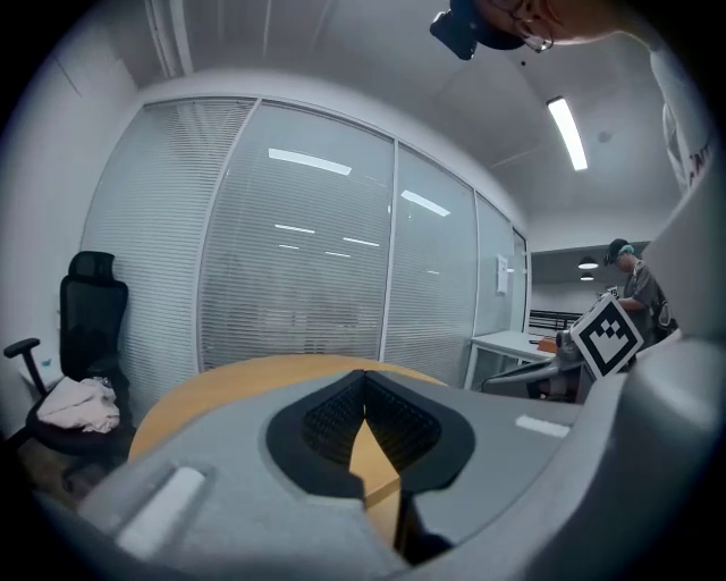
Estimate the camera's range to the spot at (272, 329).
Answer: Approx. 84.1 cm.
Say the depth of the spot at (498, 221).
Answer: Approx. 186.9 cm.
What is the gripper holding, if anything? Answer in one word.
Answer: Nothing
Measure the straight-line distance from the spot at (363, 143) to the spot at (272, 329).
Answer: Approx. 141.5 cm.
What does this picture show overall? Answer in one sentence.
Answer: A fisheye view over a gripper with black fingers shows an office with glass partitions and blinds, a round wooden table, a black chair with a pale cloth on it, and two people on the right.
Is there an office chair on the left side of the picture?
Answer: Yes, a black office chair is on the left.
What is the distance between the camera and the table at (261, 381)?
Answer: Approx. 53.4 cm.
